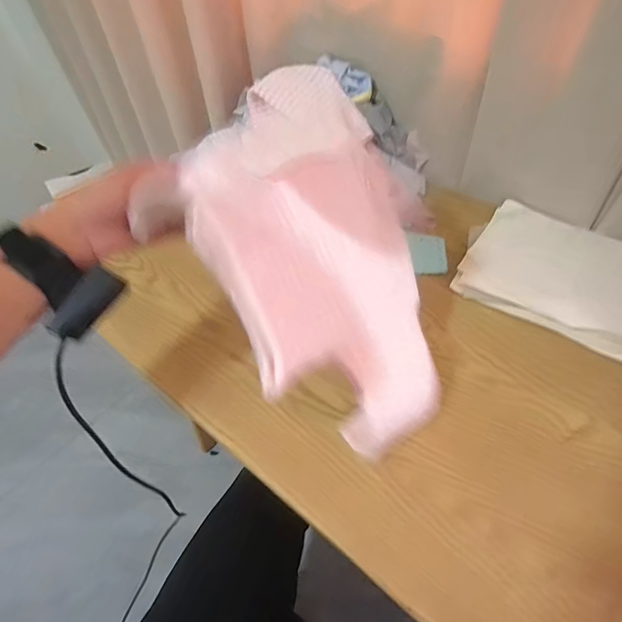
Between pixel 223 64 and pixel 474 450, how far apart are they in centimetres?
81.9

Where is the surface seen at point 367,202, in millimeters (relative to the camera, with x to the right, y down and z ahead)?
(65, -124, 457)

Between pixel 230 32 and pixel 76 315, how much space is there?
0.690 meters

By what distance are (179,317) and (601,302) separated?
588 millimetres

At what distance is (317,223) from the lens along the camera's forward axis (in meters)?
0.434

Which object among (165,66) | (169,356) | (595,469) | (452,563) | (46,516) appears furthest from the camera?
(46,516)

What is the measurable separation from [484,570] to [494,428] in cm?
14.6

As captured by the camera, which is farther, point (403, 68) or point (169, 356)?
point (403, 68)

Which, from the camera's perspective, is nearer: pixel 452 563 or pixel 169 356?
pixel 452 563

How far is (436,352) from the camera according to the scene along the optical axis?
1.706ft

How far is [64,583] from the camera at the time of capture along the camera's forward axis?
108.9 centimetres

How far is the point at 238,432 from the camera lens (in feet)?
1.530

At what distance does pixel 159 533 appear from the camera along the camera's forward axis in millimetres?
1172

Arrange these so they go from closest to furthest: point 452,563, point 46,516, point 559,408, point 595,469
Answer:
point 452,563 < point 595,469 < point 559,408 < point 46,516

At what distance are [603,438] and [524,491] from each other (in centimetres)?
11.4

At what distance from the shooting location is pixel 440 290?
1.902 feet

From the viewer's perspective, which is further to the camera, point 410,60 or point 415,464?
point 410,60

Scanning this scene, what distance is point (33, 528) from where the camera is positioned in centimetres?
113.2

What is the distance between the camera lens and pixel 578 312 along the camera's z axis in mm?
531

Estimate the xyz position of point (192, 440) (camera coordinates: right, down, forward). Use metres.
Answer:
(-0.365, 0.398, 1.221)

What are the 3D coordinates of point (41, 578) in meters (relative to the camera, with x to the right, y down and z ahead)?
(-0.736, 0.729, 1.086)

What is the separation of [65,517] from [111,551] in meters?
0.171

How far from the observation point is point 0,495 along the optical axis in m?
1.128
